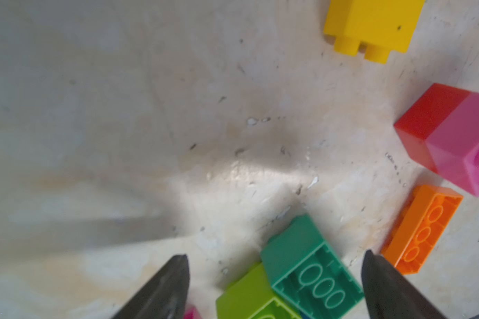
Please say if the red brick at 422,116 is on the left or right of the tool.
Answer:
right
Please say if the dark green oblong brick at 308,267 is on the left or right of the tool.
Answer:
right
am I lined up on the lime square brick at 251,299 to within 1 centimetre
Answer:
nope
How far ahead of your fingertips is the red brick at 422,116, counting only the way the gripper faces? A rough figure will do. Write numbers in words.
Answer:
five centimetres
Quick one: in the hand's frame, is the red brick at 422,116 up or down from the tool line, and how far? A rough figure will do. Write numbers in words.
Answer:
four centimetres up
